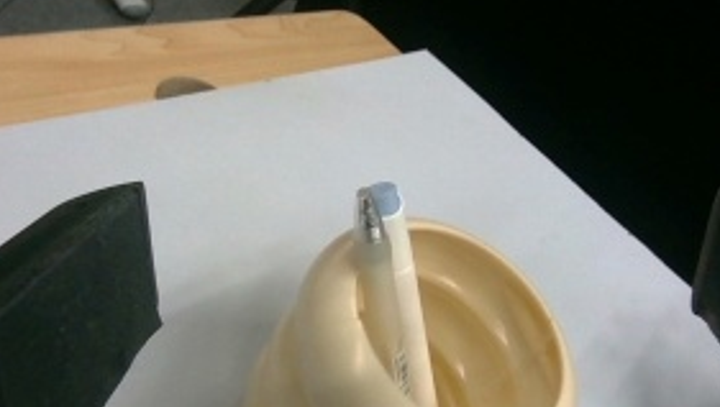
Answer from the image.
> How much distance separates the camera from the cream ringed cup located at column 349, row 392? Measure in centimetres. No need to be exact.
Roughly 16cm from the viewpoint.
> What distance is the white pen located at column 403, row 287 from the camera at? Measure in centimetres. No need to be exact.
That's 18cm.
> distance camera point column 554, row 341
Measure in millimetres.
Approximately 197mm.
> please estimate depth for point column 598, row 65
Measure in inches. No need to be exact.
It's 31in away.
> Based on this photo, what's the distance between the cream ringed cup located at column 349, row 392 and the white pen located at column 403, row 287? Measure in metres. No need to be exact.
Roughly 0.04m in a straight line.
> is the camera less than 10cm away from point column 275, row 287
no
